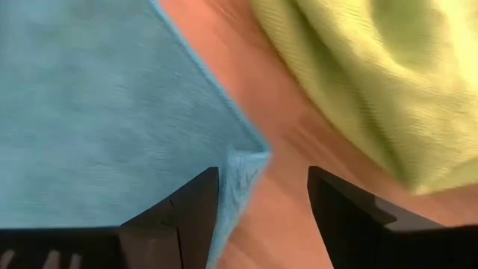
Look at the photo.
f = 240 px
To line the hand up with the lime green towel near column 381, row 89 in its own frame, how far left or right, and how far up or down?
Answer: right: 49mm, up: 38mm
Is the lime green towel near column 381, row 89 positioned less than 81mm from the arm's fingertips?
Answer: yes
